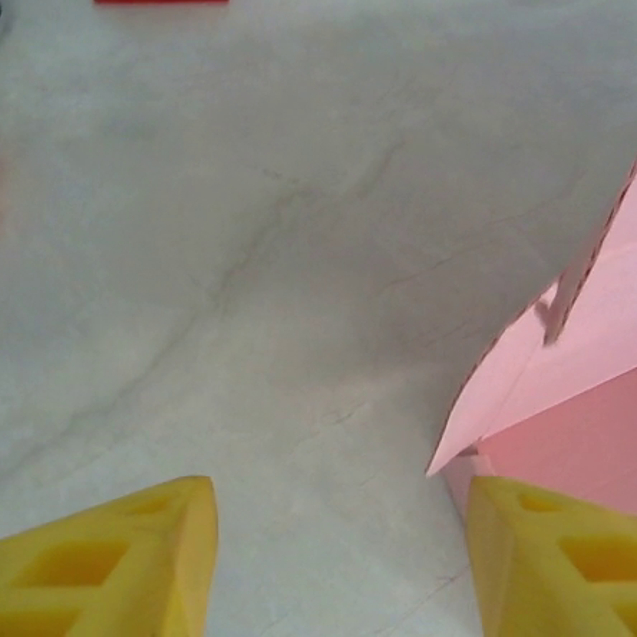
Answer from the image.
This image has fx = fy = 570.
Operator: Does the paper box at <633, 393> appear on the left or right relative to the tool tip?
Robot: right
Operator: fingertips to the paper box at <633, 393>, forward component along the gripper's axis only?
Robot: 15.5 cm
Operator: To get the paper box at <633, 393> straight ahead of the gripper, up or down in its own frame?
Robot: down
